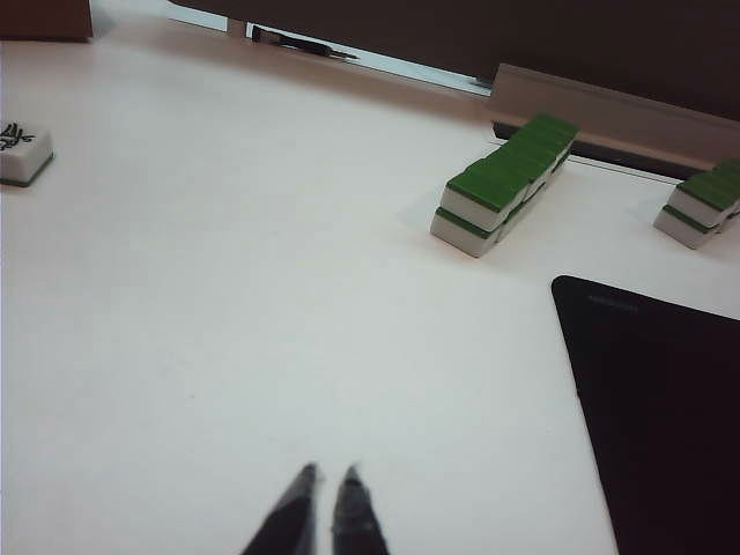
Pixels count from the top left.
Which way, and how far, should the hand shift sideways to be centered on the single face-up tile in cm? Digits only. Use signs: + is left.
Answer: 20.9
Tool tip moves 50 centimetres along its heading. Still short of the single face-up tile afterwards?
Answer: no
